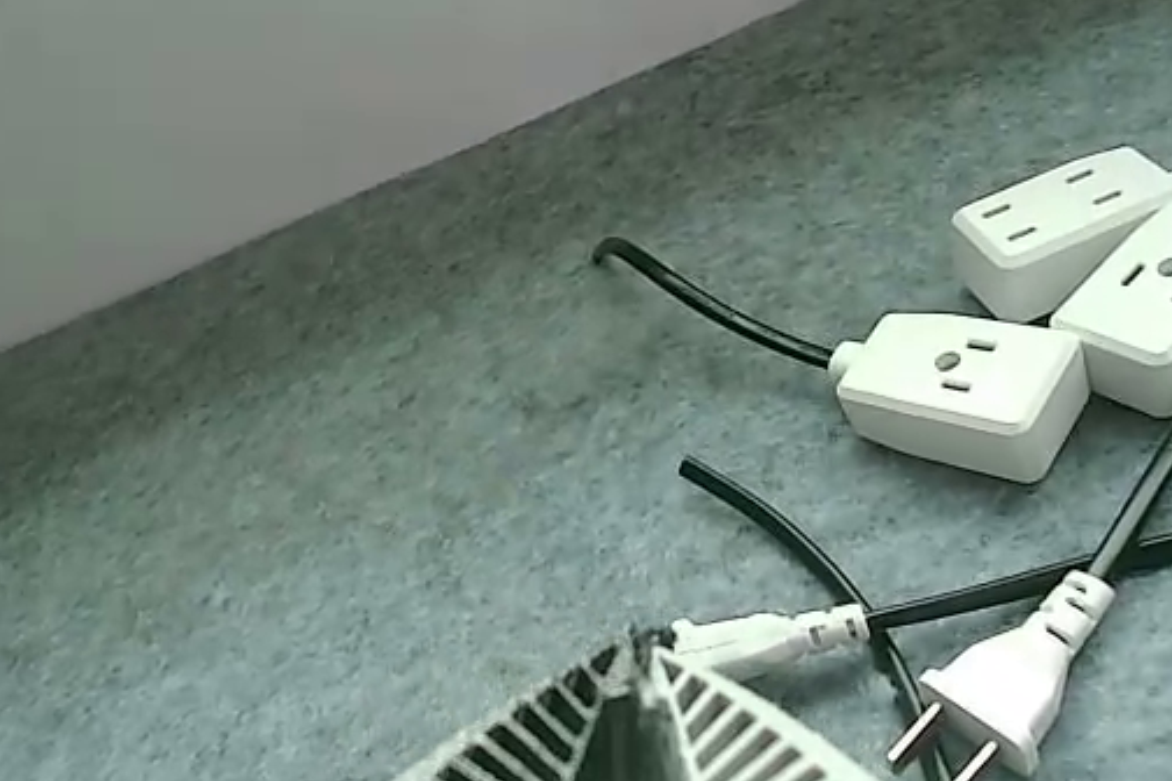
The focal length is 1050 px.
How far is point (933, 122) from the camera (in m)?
0.325
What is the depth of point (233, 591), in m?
0.314
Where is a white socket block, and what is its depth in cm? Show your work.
Location: (961, 391)
Endpoints: (835, 358), (1077, 415)
Span in pixels = √((1077 − 835)² + (415 − 358)²) = 249 px
Actual span ≈ 5.6 cm
Depth = focal length × actual span ÷ span in pixels = 1050 × 5.6 ÷ 249 = 23.6 cm
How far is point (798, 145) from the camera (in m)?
0.345
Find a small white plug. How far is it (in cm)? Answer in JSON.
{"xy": [996, 696], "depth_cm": 18.6}
